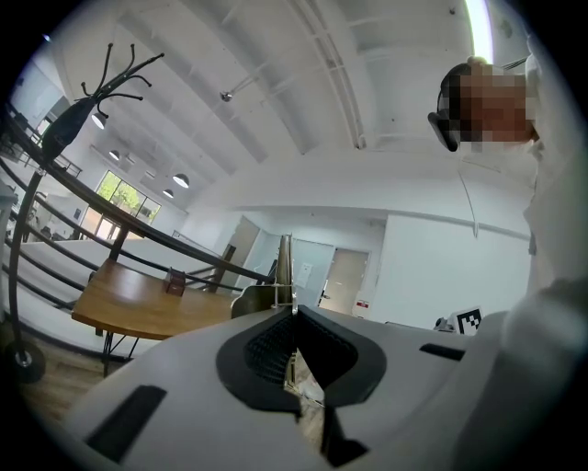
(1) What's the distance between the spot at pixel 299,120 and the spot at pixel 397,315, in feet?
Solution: approx. 10.8 feet
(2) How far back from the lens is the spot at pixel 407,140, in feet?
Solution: approx. 4.9 feet
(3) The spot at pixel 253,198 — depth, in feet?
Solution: approx. 9.4 feet
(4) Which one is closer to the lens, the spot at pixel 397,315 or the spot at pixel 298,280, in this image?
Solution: the spot at pixel 397,315
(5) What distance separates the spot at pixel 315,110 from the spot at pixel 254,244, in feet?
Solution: approx. 13.2 feet
